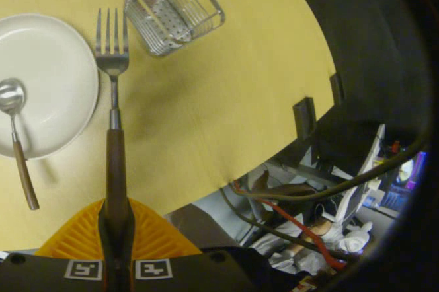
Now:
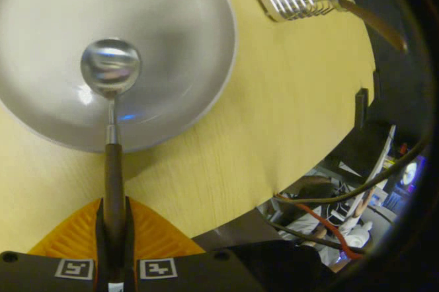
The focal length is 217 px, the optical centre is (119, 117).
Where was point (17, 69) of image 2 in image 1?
out of view
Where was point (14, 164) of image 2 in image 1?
out of view
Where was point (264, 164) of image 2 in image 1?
[158, 175]
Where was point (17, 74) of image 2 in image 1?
out of view
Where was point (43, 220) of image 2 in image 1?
[0, 208]
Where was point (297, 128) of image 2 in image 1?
[192, 145]
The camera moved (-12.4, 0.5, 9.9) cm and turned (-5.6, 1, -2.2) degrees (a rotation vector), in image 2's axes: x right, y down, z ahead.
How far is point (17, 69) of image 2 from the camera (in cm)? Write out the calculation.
Same point in image 1: out of view, so can't triangulate
Depth by eye: about 16.2 cm
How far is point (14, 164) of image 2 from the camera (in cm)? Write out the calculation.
Same point in image 1: out of view, so can't triangulate
Depth by eye: about 18.8 cm
